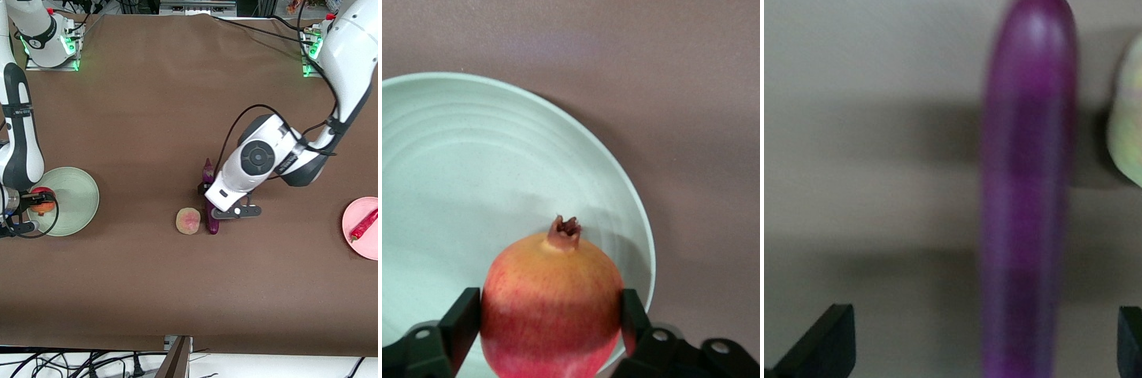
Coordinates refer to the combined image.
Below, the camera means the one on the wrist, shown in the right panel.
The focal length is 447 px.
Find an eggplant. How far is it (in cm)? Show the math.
Pixel: (1028, 200)
Edges: (981, 199), (1066, 205)
Size in the image = √((1066 − 981)² + (205 − 199)²) = 85 px
True size ≈ 3.6 cm
Depth = focal length × true size / size in the image = 447 × 3.6 / 85 = 18.9 cm
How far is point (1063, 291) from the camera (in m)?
0.237
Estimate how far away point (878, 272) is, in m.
0.222
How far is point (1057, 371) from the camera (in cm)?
24.7
